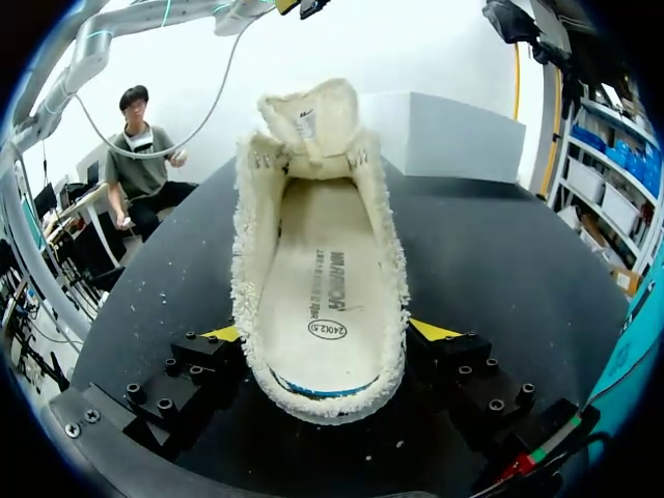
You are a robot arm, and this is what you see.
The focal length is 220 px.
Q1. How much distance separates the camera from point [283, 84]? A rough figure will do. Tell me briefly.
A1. From the viewpoint of this photo, point [283, 84] is 1.15 m away.

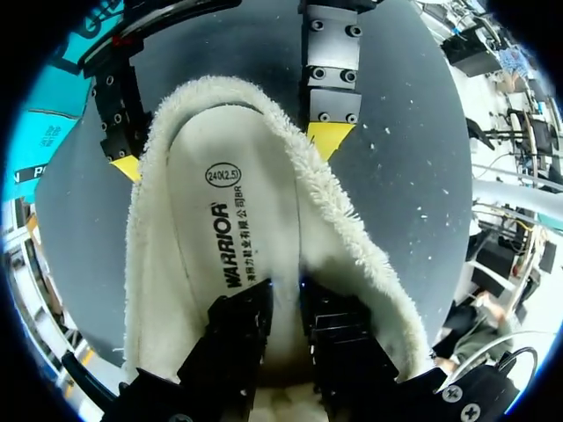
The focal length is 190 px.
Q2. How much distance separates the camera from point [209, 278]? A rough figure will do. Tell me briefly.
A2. From the viewpoint of this photo, point [209, 278] is 0.10 m away.

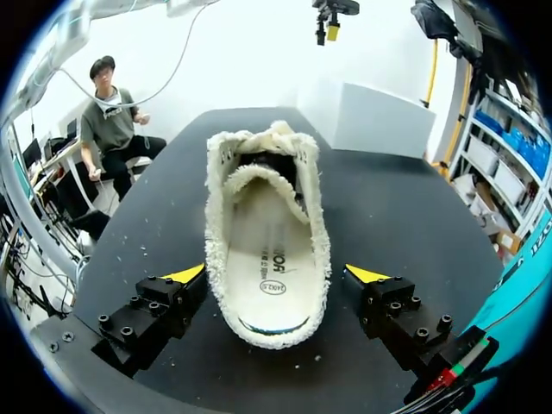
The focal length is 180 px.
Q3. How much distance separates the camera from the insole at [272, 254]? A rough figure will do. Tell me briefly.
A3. From the viewpoint of this photo, the insole at [272, 254] is 0.14 m away.

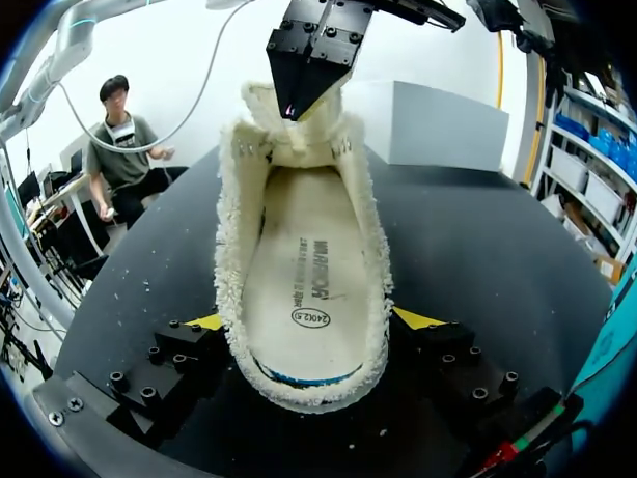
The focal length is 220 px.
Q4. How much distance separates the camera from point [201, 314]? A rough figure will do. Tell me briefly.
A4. From the viewpoint of this photo, point [201, 314] is 0.13 m away.

